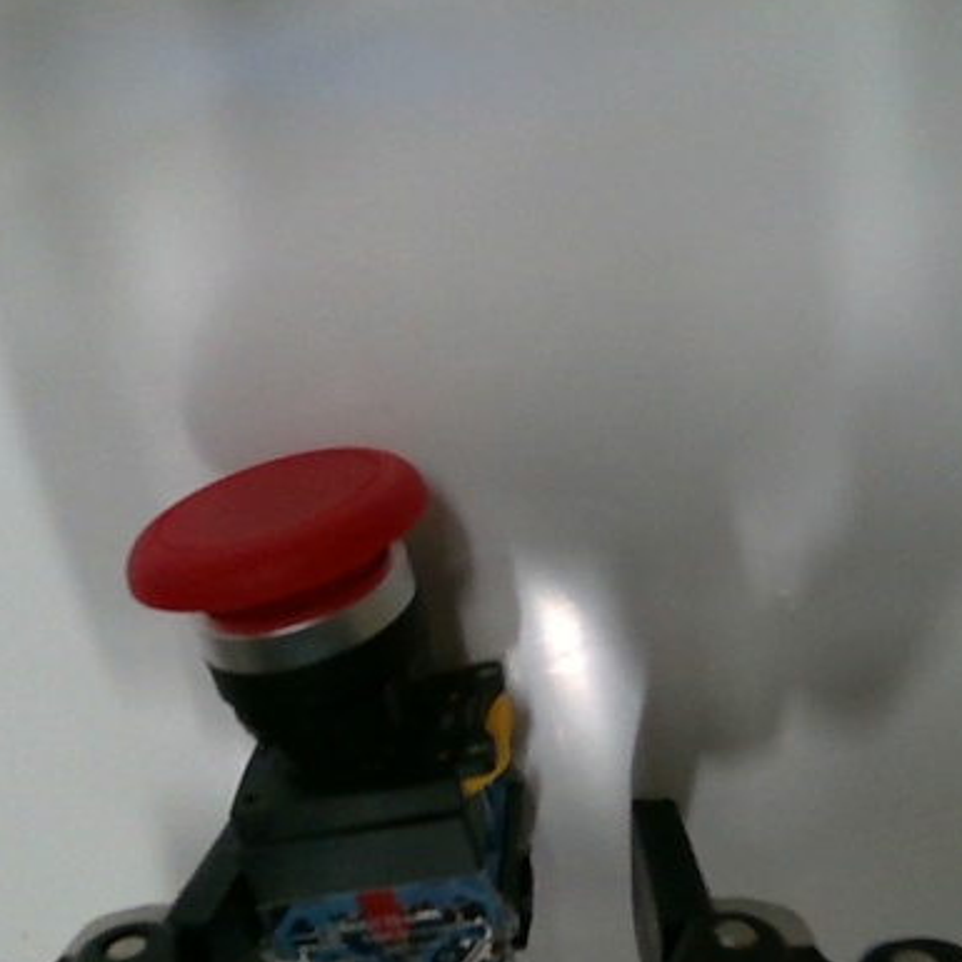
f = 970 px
**Question:** How wide do my fingers need to spread to hold the red-capped button (cm)? Number only.
**Answer:** 3.3

**Question:** Quick one: depth of the red-capped button (cm)? Number only.
**Answer:** 11.4

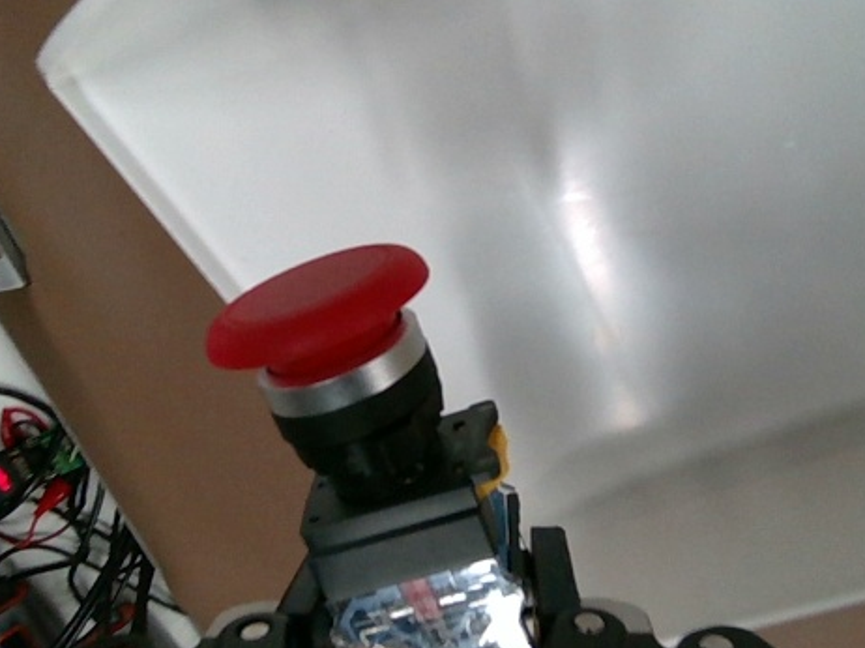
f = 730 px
**Question:** Quick one: depth of the red-capped button (cm)? Number only.
**Answer:** 11.2

